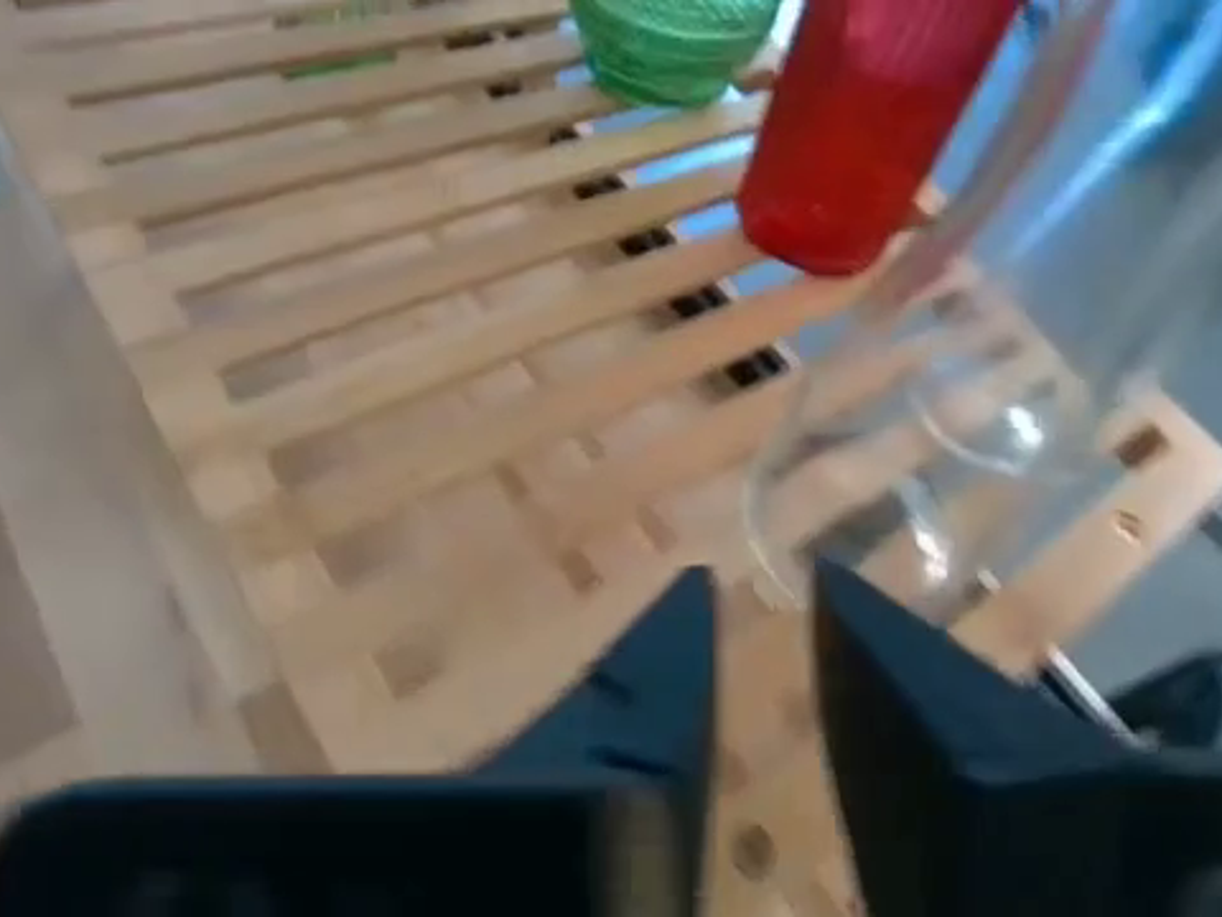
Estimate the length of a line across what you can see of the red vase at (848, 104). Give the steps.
Actual span ≈ 4.8 cm
Edges: (781, 71), (938, 150)
Span in pixels = √((938 − 781)² + (150 − 71)²) = 176 px
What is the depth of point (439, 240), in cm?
23.6
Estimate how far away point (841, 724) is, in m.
0.087
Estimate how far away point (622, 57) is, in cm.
26.7
